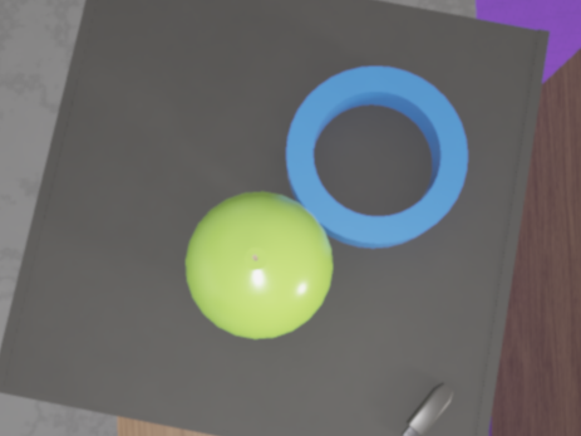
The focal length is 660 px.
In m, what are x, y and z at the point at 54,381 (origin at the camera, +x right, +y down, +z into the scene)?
(-0.142, 0.098, 0.394)

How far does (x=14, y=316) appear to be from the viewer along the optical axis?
1.311 ft

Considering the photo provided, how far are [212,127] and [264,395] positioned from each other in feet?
0.554

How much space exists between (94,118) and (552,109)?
3.491 ft

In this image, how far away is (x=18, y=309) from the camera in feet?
1.312

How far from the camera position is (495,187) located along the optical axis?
1.348 ft

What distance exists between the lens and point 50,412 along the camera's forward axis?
780 mm

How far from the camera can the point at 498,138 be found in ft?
1.364

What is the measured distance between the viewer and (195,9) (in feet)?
1.408

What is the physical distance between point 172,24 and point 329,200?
0.157 meters

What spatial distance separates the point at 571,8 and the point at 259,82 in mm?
1644

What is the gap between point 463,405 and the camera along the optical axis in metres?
0.391

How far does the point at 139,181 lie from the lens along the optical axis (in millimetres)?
412

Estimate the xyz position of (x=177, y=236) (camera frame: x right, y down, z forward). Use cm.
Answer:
(-7.0, 1.2, 40.7)
